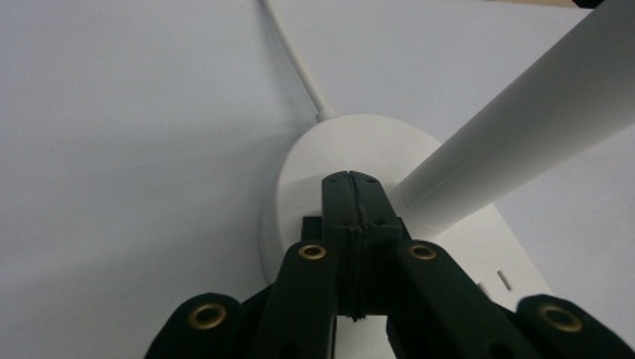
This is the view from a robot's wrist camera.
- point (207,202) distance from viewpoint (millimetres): 132
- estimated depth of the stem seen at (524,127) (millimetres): 71
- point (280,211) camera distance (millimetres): 108
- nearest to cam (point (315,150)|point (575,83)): point (575,83)
